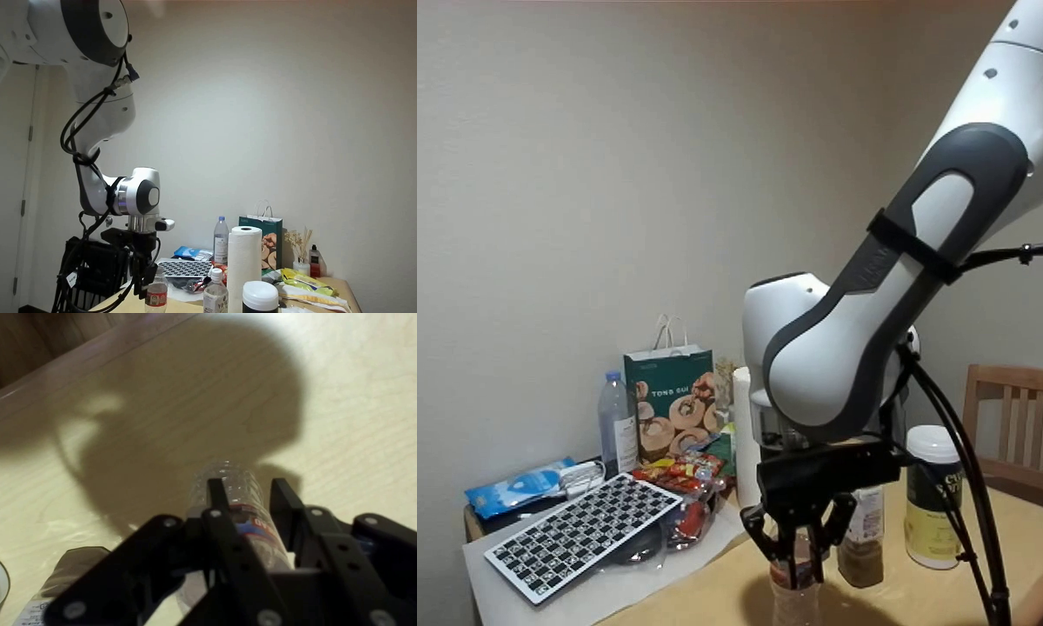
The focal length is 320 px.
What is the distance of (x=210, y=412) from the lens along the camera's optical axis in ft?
0.970

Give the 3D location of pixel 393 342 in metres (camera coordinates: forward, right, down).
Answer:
(0.278, 0.156, -0.107)

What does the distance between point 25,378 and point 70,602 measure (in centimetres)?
28.0

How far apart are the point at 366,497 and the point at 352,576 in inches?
10.42

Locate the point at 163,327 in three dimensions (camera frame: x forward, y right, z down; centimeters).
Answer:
(27.2, -3.9, -12.2)

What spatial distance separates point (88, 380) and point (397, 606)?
28.4 cm

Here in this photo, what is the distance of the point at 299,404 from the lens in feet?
0.965

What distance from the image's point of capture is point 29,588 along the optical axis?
0.361m

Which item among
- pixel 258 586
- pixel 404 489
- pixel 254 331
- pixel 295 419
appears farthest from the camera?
pixel 404 489

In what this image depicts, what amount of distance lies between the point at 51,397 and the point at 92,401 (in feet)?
0.125

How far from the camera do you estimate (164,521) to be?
0.384 feet

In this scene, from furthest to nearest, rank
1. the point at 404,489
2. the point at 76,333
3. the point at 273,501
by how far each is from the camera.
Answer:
the point at 76,333 > the point at 404,489 > the point at 273,501

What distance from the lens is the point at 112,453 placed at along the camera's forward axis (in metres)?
0.309

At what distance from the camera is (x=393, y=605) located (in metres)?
0.075

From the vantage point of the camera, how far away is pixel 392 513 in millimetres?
331

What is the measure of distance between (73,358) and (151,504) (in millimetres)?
156

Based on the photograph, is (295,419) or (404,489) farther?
(404,489)

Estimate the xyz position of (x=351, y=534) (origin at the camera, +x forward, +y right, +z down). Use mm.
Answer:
(127, 55, 25)

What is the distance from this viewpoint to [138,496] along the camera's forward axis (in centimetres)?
32.4

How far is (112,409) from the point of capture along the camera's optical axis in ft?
0.966

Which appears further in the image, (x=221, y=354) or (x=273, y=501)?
(x=221, y=354)

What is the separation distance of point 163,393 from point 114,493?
114mm

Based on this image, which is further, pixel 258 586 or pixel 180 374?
pixel 180 374
